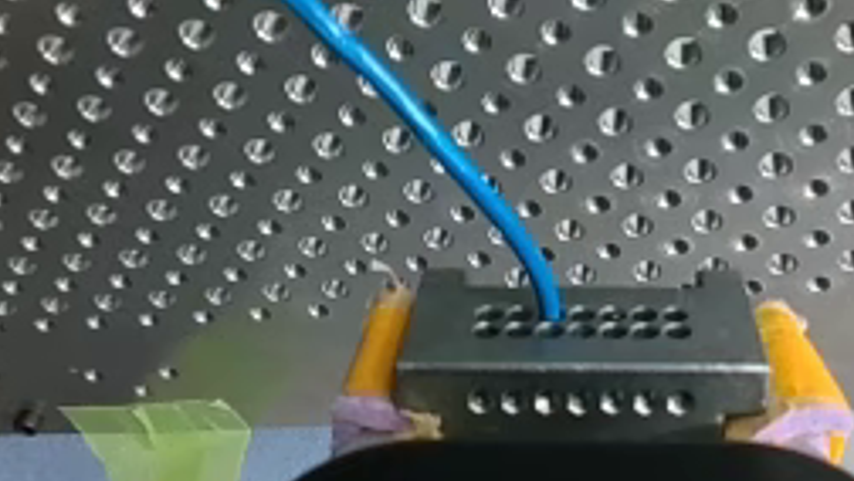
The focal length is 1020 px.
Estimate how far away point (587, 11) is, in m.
0.243
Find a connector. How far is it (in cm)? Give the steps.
Position in the image: (577, 384)
Edges: (398, 352), (767, 361)
Span in pixels = √((767 − 398)² + (361 − 352)²) = 369 px
Real span ≈ 4.1 cm
Depth = focal length × real span / span in pixels = 1020 × 4.1 / 369 = 11.3 cm
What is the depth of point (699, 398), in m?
0.114
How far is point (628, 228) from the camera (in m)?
0.296
